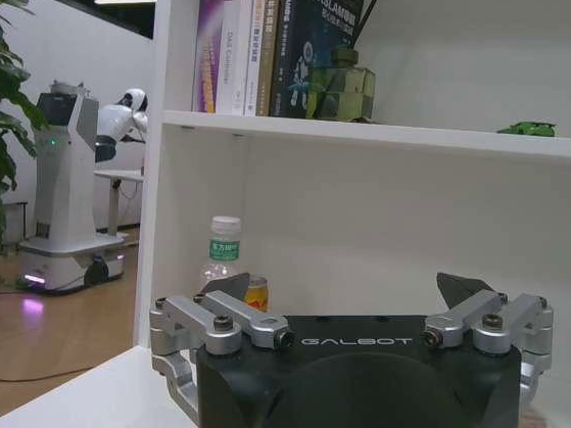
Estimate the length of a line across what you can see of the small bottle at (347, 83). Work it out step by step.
True span: about 9.2 cm
Opposite edges: (310, 81), (374, 86)
Apparent span = sqrt((374 - 310)^2 + (86 - 81)^2) = 64 px
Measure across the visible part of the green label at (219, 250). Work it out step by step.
True span: about 3.8 cm
Opposite edges: (209, 250), (238, 250)
Apparent span = 238 - 209 = 29 px
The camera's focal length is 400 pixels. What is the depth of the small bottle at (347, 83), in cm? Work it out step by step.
Distance from the camera = focal length * true span / apparent span = 400 * 9.2 / 64 = 57.5 cm
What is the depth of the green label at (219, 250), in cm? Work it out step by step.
Distance from the camera = focal length * true span / apparent span = 400 * 3.8 / 29 = 52.4 cm
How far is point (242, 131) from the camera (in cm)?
56.7
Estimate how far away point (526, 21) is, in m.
0.598
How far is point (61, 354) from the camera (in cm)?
185.1
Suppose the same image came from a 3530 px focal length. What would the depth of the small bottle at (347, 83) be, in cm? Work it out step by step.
Distance from the camera = focal length * true span / apparent span = 3530 * 9.2 / 64 = 507.4 cm
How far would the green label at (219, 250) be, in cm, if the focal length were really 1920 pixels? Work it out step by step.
Distance from the camera = focal length * true span / apparent span = 1920 * 3.8 / 29 = 251.6 cm
